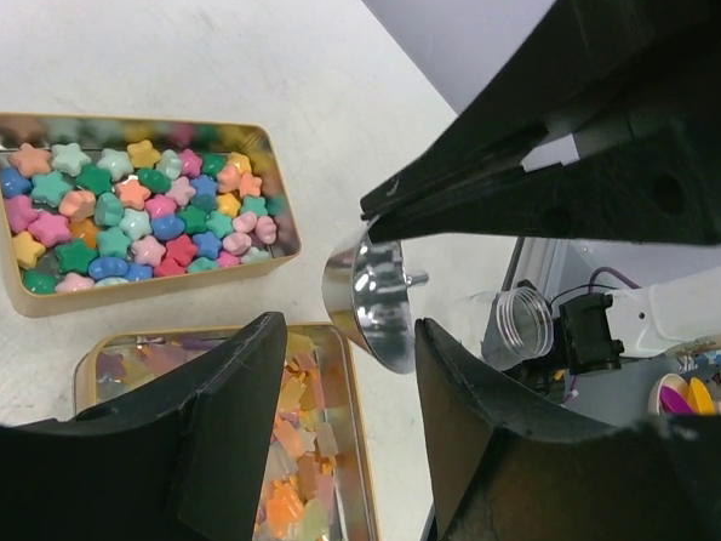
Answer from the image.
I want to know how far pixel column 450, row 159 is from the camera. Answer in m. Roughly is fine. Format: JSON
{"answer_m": 0.14}
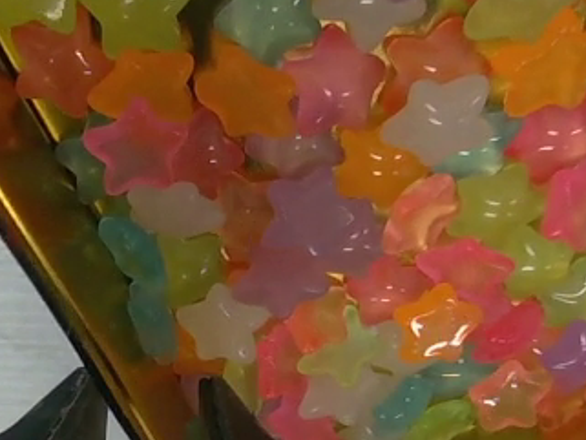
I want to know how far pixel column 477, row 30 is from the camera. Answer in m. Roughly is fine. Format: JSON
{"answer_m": 0.13}
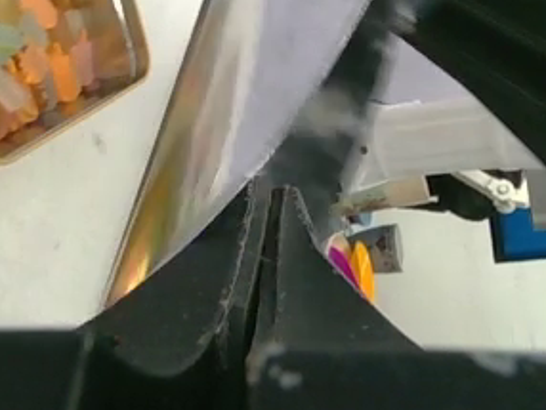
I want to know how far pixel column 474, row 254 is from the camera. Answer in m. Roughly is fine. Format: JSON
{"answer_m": 2.88}
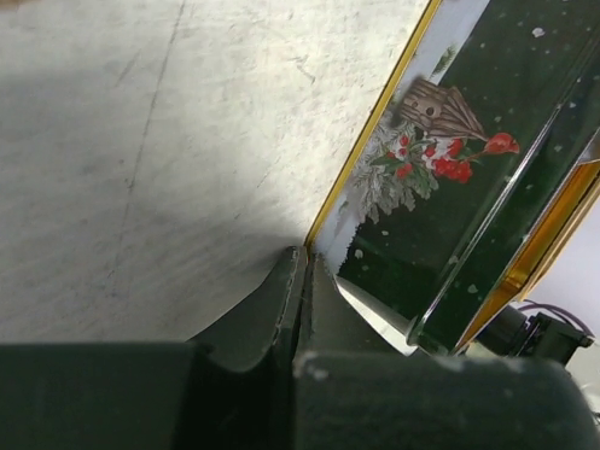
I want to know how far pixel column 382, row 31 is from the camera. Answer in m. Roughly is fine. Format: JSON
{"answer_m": 0.12}
